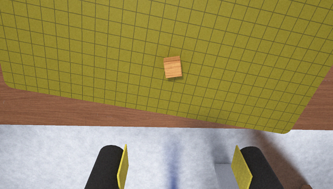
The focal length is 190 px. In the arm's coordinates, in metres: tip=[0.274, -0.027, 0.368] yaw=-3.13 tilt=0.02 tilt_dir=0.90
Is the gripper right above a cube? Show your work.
Cube: at (172, 67)
Spot straight below the gripper: (171, 36)
Error right in the image ≈ 0.002 m
Error up in the image ≈ -0.049 m
Image right, in the arm's axes = (cos(yaw), sin(yaw)) = (cos(-3.13), sin(-3.13)) = (-1.000, -0.012)
Image up, in the arm's axes = (-sin(yaw), cos(yaw)) = (0.012, -1.000)
Move = error right × image right + error up × image up = 0.002 × (-1.000, -0.012) + (-0.049) × (0.012, -1.000) = (-0.003, 0.049) m
New position = tip + move = (0.274, -0.027) + (-0.003, 0.049) = (0.271, 0.022) m
Length of the move = √((-0.003)² + 0.049²) = 0.049 m
Lined up (within 0.02 m)? 0.049 ≥ 0.02, so no
